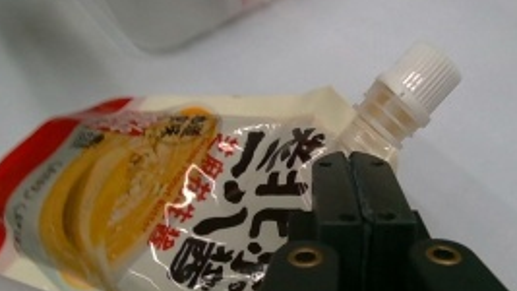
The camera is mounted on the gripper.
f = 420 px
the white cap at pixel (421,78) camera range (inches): 3.9
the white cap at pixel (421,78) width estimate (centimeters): 1.5
